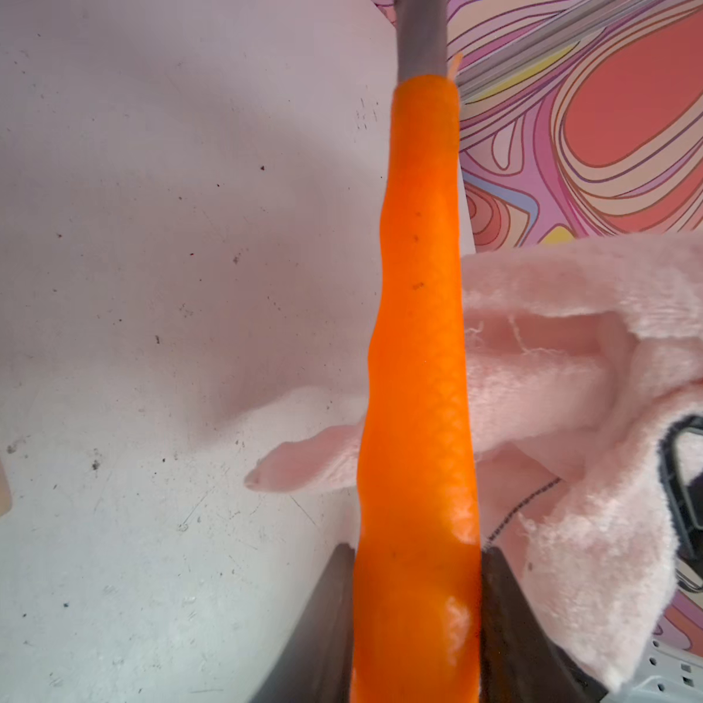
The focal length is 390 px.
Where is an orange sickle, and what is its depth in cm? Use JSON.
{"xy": [417, 572], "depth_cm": 7.1}
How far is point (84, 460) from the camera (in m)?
0.183
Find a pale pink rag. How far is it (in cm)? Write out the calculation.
Position in the image: (608, 382)
Edges: (615, 238), (650, 633)
Size in pixels = sqrt((650 - 615)^2 + (633 - 238)^2) = 397 px
Actual size ≈ 13.7 cm
Distance = focal length * actual size / size in pixels = 390 * 13.7 / 397 = 13.5 cm
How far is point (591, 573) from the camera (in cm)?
14.5
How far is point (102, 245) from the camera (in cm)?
20.3
